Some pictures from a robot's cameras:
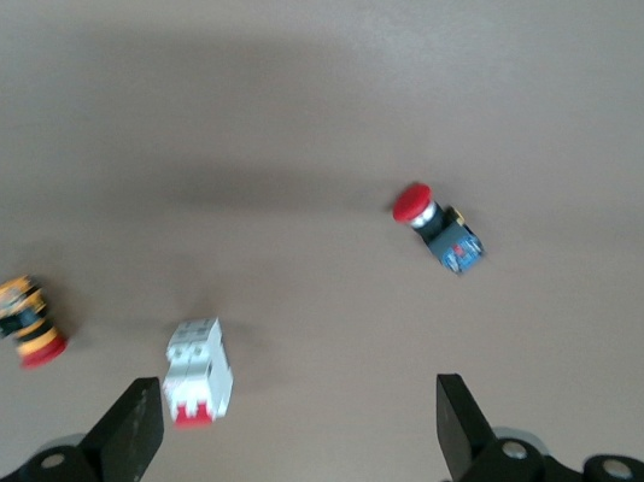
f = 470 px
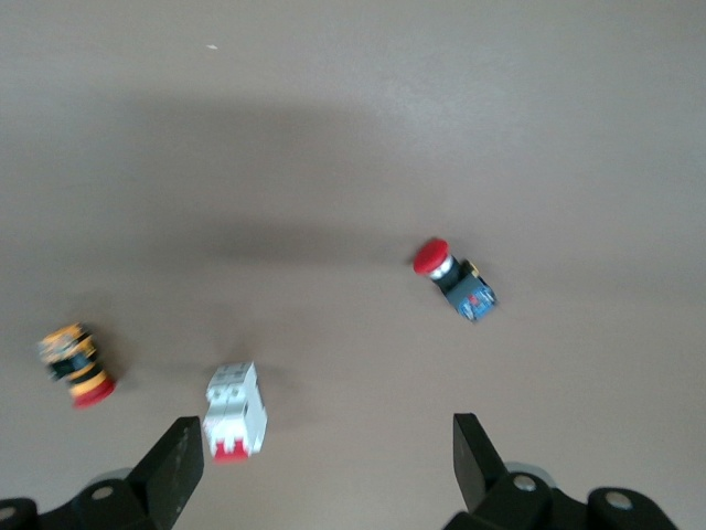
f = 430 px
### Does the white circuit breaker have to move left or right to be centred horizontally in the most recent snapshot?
Right.

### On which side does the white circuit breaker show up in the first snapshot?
Left.

